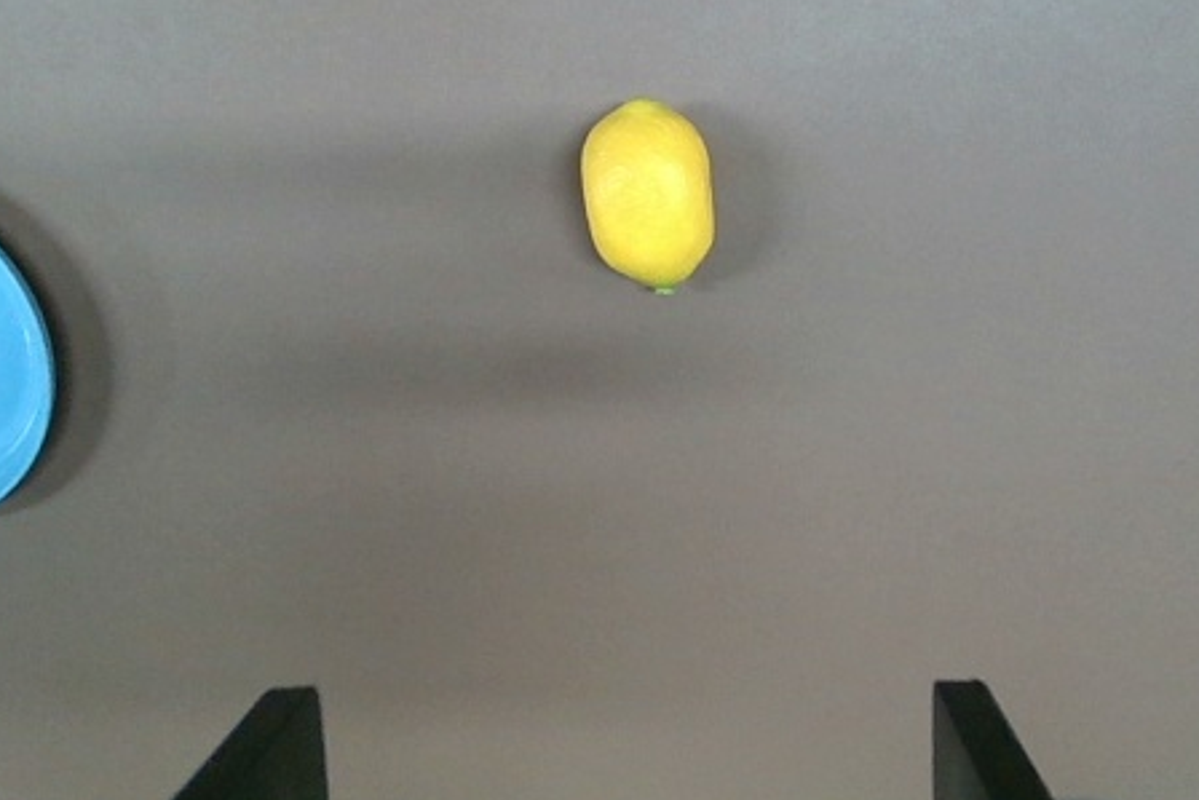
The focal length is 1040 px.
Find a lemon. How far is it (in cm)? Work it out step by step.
Location: (643, 156)
Edge pixels: (637, 99), (658, 291)
Size in pixels = sqrt((658 - 637)**2 + (291 - 99)**2) = 193 px
Actual size ~ 8.7 cm
Depth = focal length * actual size / size in pixels = 1040 * 8.7 / 193 = 46.9 cm
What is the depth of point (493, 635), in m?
0.579
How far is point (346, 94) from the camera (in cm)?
50.2
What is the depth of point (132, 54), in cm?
50.1
